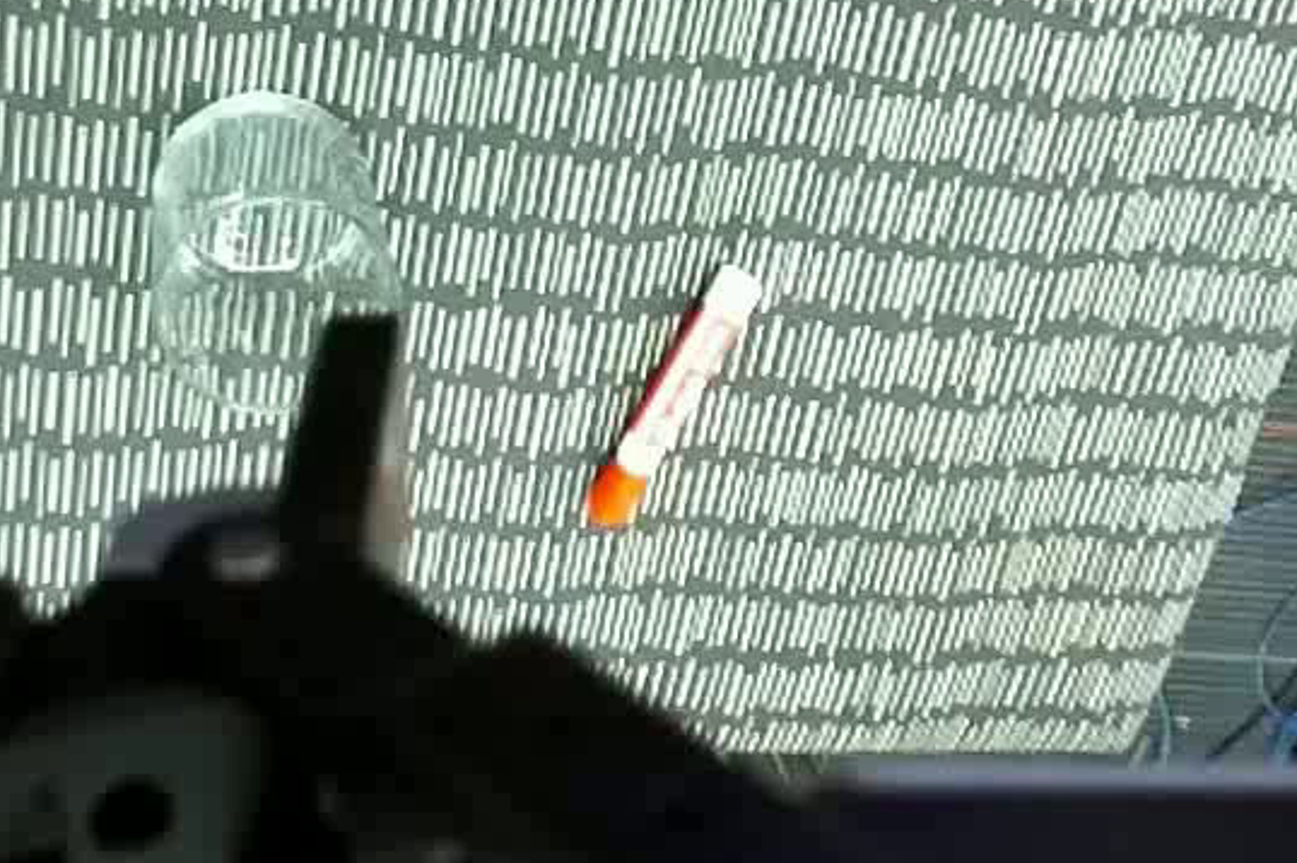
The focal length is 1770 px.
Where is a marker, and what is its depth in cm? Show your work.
Pixel: (678, 386)
Edges: (594, 526), (746, 272)
Apparent span = √((746 - 594)² + (526 - 272)²) = 296 px
Real span ≈ 12.2 cm
Depth = focal length × real span / apparent span = 1770 × 12.2 / 296 = 73.0 cm
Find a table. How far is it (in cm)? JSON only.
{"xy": [533, 30], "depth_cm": 64.0}
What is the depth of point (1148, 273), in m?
0.748
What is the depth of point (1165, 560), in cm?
82.0
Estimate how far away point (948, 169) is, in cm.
70.6
